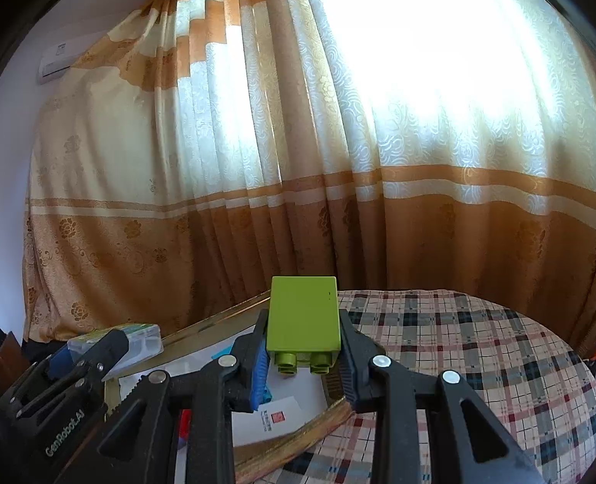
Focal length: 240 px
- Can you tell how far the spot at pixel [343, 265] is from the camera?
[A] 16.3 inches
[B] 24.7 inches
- B
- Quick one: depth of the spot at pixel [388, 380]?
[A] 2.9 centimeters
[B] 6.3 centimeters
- B
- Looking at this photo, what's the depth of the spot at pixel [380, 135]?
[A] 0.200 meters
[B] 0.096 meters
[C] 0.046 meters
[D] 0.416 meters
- D
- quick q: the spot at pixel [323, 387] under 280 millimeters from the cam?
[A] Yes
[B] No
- A
